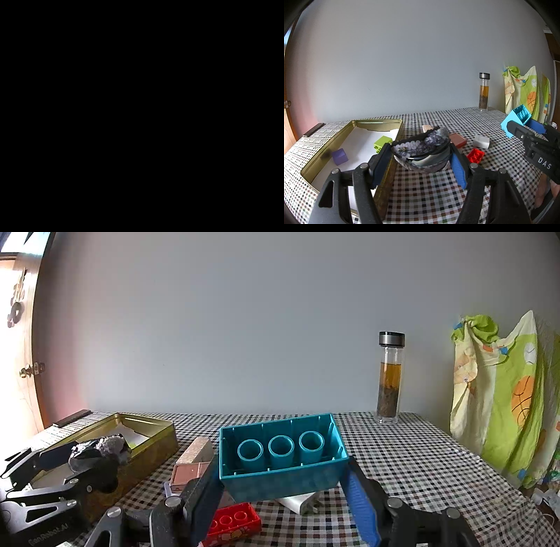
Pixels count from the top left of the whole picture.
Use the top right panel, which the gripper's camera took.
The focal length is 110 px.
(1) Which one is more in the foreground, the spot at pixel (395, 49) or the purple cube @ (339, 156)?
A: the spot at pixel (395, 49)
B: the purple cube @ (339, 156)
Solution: B
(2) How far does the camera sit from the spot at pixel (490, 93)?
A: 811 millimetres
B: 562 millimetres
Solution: B
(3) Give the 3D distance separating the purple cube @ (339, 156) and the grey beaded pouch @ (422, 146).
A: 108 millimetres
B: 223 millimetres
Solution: B
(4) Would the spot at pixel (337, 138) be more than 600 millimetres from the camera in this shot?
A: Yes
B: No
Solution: B
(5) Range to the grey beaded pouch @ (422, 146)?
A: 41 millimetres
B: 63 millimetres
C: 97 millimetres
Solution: C
